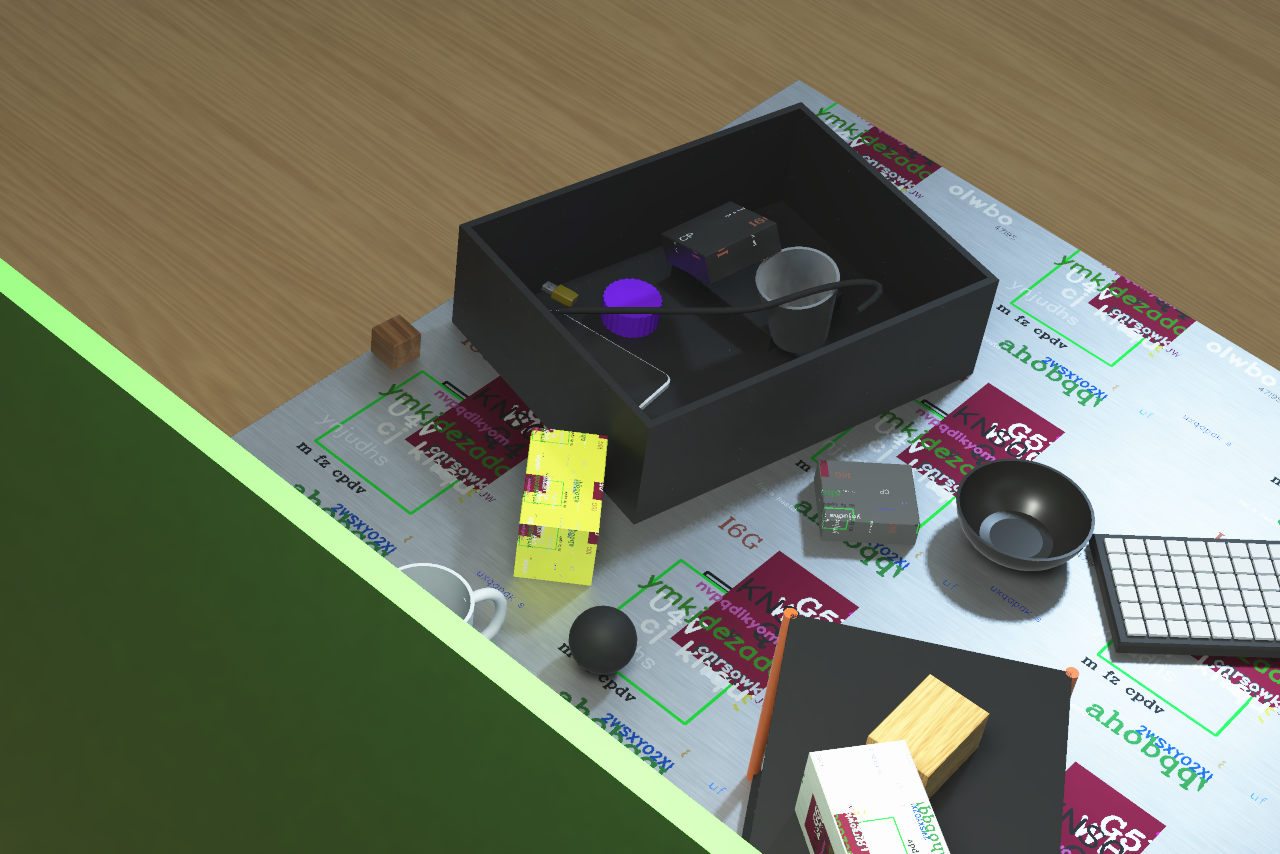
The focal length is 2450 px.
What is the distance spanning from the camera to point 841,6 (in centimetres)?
436.3

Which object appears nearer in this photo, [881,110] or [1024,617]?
[1024,617]

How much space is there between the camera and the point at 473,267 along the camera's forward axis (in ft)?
7.35

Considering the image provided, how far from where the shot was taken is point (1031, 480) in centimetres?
221.5

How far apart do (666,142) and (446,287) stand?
52.6 centimetres

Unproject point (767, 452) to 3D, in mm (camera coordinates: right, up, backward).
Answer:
(115, -23, -2215)

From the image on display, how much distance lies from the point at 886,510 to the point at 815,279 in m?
0.26

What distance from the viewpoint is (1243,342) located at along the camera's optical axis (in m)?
3.83

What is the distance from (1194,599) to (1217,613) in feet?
0.08

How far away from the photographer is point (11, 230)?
12.139 feet

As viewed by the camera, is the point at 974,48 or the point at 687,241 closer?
the point at 687,241

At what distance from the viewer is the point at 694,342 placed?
2.33m

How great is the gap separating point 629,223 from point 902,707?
30.66 inches

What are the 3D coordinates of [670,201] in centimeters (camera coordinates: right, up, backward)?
(3.0, 22.0, -238.8)

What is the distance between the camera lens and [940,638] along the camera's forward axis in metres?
2.10

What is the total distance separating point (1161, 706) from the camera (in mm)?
2076

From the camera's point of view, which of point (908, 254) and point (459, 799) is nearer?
point (459, 799)
